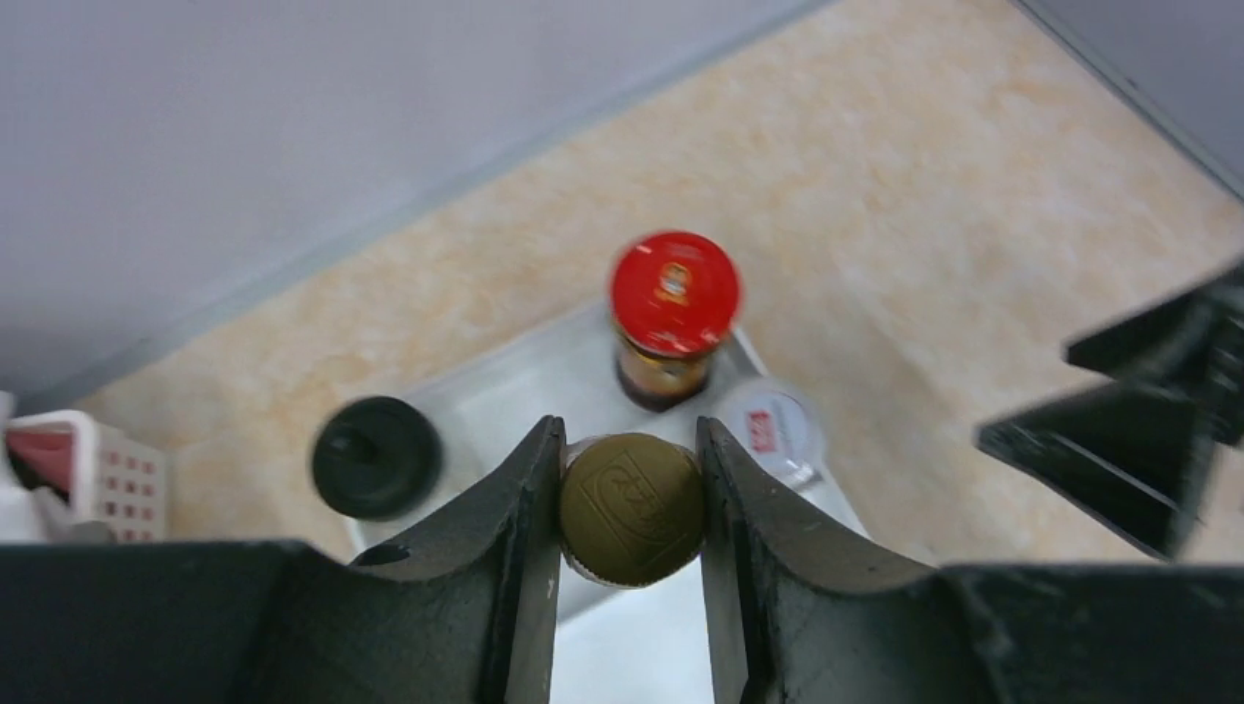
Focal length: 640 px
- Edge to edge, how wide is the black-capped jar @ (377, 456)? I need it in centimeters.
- Just about 6.0 cm.
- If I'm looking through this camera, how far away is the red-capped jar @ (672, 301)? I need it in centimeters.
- Roughly 31.1 cm.
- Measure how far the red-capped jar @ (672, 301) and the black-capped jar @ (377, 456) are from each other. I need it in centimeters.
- I get 16.3 cm.
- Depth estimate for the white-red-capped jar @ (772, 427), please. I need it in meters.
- Depth: 0.331 m.
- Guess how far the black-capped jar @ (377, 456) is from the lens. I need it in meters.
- About 0.310 m from the camera.
